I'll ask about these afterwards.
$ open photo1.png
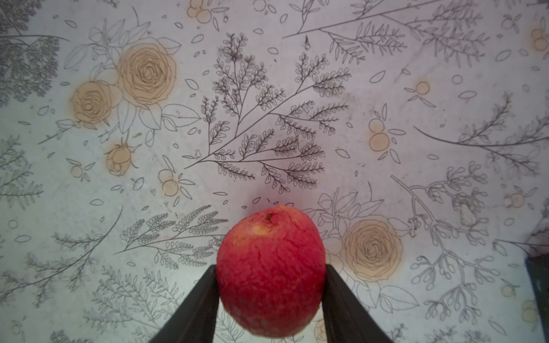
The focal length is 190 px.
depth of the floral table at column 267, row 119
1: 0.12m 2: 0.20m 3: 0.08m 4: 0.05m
1
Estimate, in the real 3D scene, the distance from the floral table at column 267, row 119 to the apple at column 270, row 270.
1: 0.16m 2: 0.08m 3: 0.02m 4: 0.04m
2
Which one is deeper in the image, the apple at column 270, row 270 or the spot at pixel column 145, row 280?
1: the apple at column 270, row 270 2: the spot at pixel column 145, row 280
2
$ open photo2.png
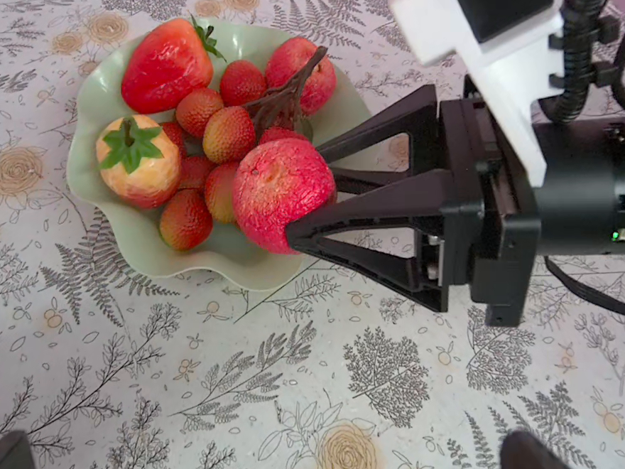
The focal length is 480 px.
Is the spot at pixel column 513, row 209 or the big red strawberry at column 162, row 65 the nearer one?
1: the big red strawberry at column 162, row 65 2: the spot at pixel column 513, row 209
2
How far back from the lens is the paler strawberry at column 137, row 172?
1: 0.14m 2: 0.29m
2
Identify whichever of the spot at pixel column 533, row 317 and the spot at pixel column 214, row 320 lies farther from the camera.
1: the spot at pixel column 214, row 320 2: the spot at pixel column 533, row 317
2
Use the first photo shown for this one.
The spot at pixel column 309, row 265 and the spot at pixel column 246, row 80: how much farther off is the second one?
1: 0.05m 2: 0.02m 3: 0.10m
1
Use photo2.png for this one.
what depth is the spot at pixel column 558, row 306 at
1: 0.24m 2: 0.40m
2
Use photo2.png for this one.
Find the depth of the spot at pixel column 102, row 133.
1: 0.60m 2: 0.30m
2
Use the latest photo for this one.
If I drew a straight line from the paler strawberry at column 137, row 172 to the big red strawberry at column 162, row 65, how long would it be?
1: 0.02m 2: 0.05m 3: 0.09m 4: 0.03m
3
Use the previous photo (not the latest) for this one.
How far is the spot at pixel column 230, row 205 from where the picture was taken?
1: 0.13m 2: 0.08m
1
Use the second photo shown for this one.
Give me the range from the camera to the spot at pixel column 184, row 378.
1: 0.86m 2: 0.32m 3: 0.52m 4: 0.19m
2
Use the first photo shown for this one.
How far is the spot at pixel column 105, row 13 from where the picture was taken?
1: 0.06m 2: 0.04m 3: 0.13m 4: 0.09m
3
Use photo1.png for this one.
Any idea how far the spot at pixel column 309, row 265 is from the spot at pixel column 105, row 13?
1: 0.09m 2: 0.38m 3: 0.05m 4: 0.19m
4
